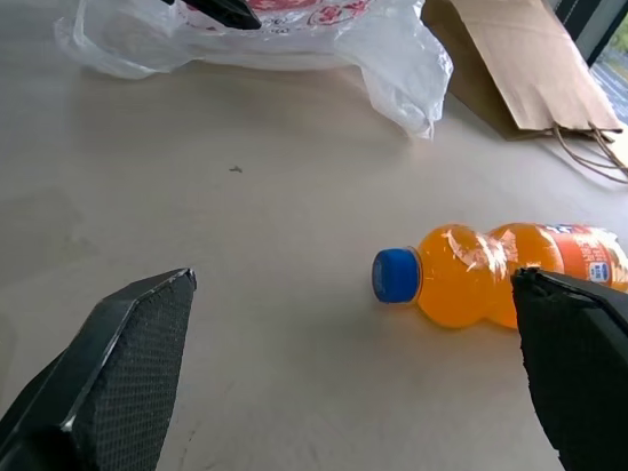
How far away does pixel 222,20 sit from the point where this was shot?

about 36.1 cm

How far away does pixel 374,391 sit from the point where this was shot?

about 20.0 cm

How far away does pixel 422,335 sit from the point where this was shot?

about 22.9 cm

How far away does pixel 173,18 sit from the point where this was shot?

about 35.8 cm

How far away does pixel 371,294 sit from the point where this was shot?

about 24.3 cm

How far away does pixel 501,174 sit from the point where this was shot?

about 40.0 cm

